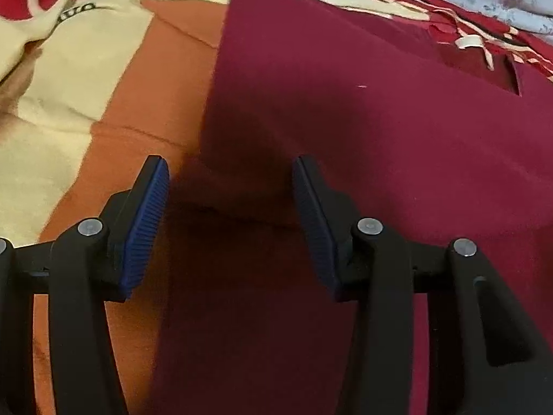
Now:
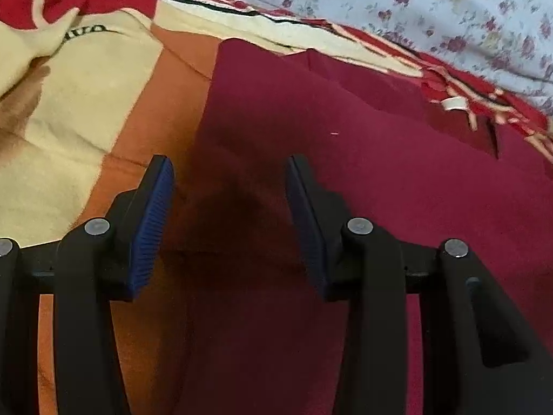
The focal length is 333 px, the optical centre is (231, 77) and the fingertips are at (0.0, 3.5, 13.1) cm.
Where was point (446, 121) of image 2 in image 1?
[461, 60]
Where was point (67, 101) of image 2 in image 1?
[58, 78]
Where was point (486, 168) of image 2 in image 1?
[507, 107]
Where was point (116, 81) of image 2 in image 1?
[106, 53]
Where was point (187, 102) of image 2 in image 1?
[179, 65]
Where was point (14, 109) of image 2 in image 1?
[8, 91]
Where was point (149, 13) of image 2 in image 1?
out of view
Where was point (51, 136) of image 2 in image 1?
[43, 112]
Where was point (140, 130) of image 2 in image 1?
[131, 97]
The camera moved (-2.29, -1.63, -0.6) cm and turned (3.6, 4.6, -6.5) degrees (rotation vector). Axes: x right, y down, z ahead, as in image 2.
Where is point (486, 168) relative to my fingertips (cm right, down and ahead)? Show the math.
Match in image 1: (507, 107)
Lens distortion: too large to triangulate
Depth ≈ 18.9 cm
Right of the camera ≈ 19.1 cm
Down from the camera ≈ 6.8 cm
Offset = (right, down, depth) - fingertips = (19.1, 6.8, 18.9) - (0.0, 3.5, 13.1) = (19.1, 3.3, 5.8) cm
Between the fingers? no
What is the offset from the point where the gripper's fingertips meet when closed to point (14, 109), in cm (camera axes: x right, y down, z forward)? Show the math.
Match in image 1: (8, 91)
Lens distortion: too large to triangulate
Depth ≈ 16.6 cm
Right of the camera ≈ -12.9 cm
Down from the camera ≈ 1.9 cm
Offset = (right, down, depth) - fingertips = (-12.9, 1.9, 16.6) - (0.0, 3.5, 13.1) = (-12.9, -1.6, 3.5) cm
Between the fingers? no
